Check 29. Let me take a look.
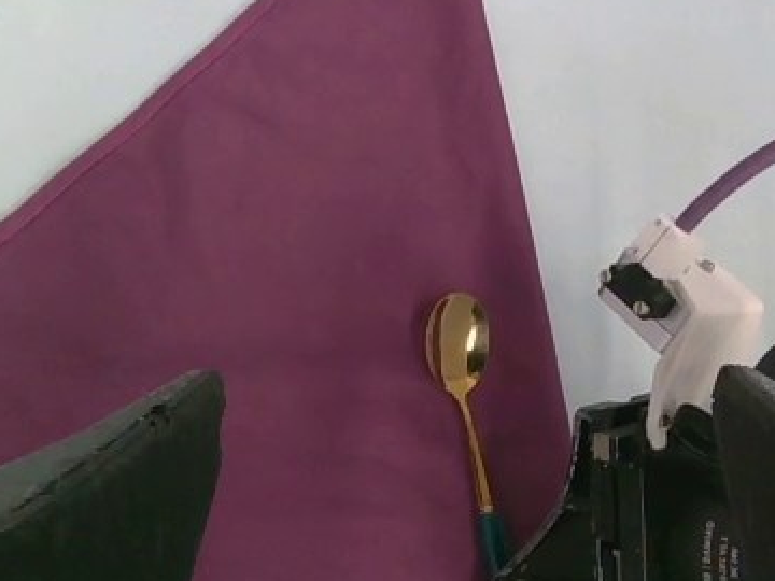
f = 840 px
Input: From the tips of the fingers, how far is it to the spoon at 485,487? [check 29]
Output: The gap is 25.8 centimetres.
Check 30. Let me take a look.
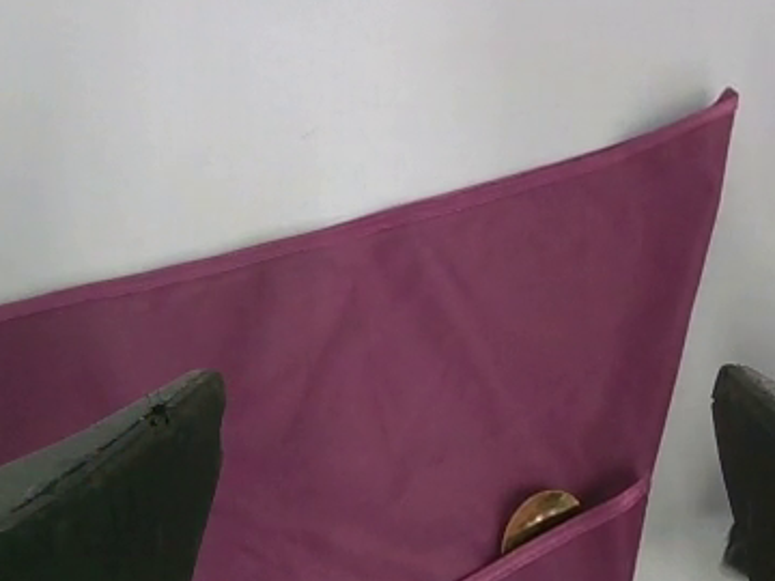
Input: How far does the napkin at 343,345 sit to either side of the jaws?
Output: 5.7 centimetres to the left, more or less.
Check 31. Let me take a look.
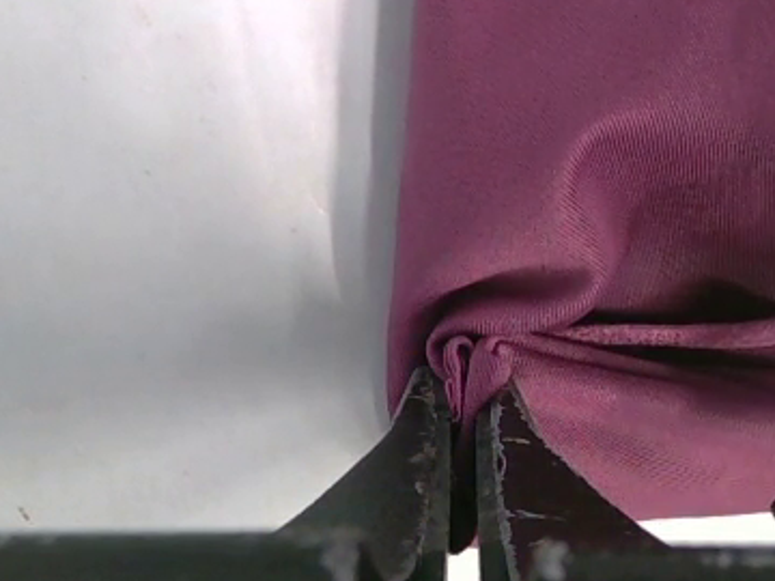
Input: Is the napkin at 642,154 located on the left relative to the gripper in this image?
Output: No.
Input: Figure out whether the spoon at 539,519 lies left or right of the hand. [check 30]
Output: The answer is right.
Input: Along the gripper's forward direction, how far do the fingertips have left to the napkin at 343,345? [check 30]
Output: Approx. 13.9 centimetres.
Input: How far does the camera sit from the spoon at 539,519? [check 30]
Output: The depth is 39.2 centimetres.
